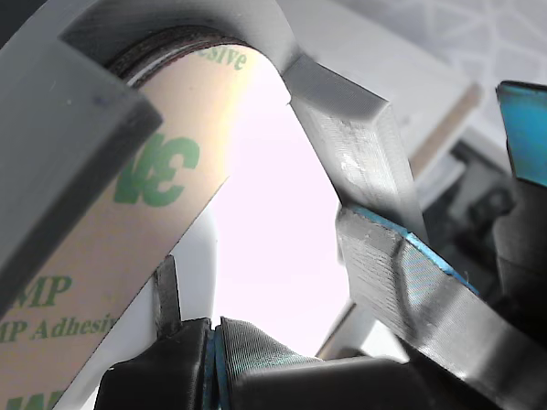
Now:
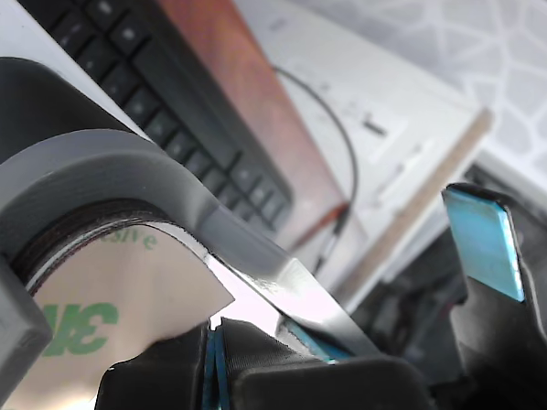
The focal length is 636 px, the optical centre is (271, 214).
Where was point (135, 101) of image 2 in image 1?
hidden
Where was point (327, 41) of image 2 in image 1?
[316, 14]
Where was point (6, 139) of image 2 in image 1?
out of view
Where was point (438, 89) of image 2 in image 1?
[427, 64]
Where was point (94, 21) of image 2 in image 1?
out of view
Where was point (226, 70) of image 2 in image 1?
hidden
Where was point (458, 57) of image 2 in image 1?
[447, 34]
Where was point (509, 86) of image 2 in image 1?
[498, 65]
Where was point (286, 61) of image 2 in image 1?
hidden
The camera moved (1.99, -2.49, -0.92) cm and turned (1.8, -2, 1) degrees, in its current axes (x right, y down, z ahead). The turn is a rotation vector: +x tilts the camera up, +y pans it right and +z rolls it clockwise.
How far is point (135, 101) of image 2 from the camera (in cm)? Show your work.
Match in image 1: hidden, so can't triangulate
Depth by eye ~ 51.4 cm
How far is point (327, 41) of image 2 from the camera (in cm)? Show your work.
Match in image 1: (316, 14)
Lens distortion: too large to triangulate
Depth by eye ~ 178.0 cm
